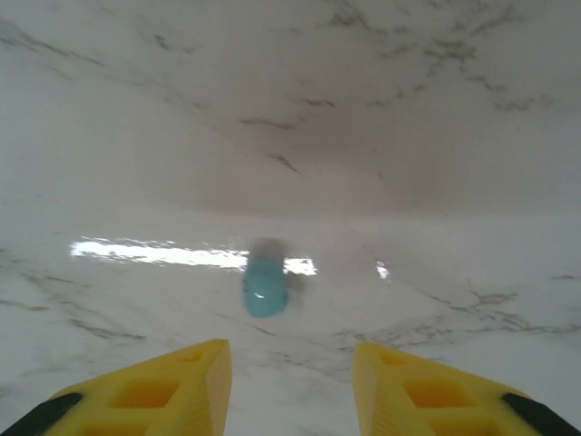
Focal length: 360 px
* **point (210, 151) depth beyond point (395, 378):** 0.05 m
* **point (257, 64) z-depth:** 0.10 m
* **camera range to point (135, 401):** 0.07 m
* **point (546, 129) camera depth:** 0.11 m
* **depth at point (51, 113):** 0.11 m
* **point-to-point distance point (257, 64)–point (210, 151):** 0.03 m
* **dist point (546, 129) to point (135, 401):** 0.14 m
